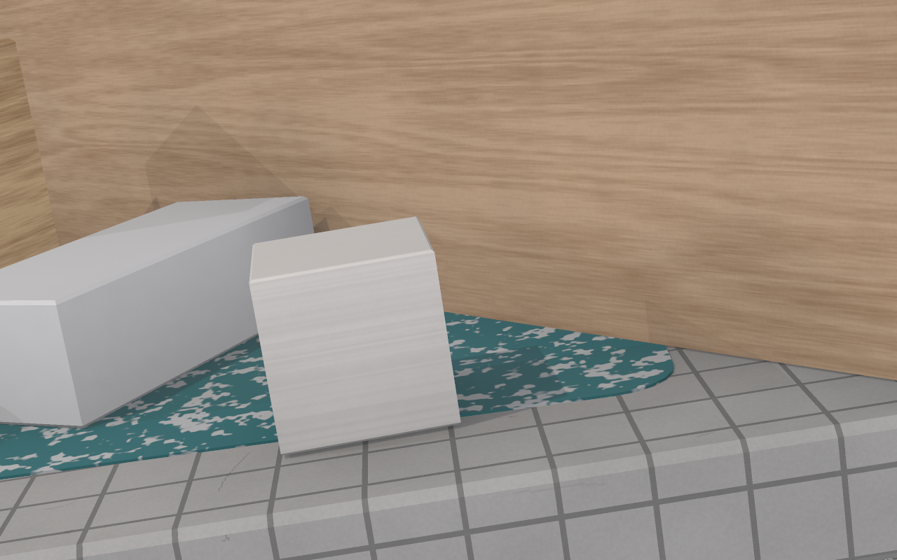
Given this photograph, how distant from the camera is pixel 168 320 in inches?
14.93

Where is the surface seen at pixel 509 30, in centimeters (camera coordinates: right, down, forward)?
(1.5, -6.0, 36.0)

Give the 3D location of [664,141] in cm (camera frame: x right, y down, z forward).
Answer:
(4.8, -3.1, 33.3)

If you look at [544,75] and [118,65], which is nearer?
[544,75]

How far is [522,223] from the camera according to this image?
375 mm

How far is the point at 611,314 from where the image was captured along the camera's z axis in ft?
1.181

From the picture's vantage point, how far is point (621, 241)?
351 mm

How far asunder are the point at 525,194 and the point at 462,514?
10.9 cm

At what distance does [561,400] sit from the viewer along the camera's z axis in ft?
1.057

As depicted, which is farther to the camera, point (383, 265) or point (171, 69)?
point (171, 69)

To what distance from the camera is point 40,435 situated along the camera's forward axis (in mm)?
354

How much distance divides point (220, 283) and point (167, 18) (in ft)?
0.376

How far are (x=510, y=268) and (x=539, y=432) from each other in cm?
8.3

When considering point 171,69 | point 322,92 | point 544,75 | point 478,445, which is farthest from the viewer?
point 171,69

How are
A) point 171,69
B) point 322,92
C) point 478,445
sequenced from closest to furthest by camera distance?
point 478,445 → point 322,92 → point 171,69

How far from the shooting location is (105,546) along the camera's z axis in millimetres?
285

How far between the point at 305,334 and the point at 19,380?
0.089 m

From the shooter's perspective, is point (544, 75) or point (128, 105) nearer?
point (544, 75)

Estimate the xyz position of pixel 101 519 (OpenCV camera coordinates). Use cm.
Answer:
(-6.8, 4.7, 29.6)

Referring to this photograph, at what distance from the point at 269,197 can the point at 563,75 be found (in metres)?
0.135

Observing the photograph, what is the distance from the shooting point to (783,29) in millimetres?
301

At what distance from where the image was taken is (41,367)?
353 mm

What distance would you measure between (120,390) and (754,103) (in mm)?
164
